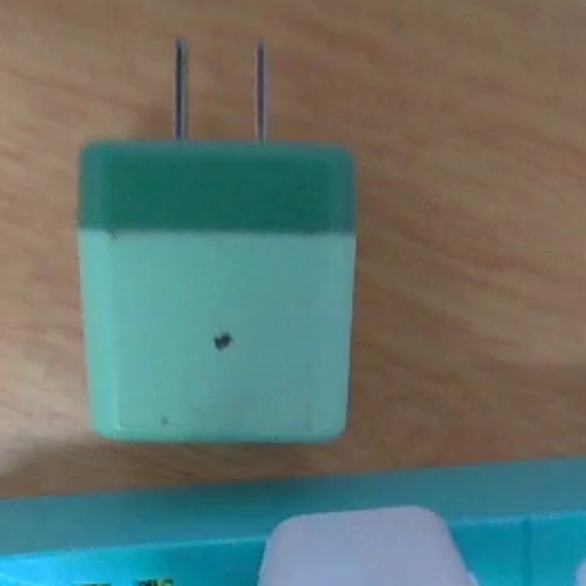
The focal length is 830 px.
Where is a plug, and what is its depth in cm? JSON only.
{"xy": [220, 247], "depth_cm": 11.9}
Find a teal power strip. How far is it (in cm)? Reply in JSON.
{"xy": [129, 584], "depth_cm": 12.4}
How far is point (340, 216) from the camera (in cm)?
12.0
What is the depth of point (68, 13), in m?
0.14
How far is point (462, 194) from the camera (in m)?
0.14
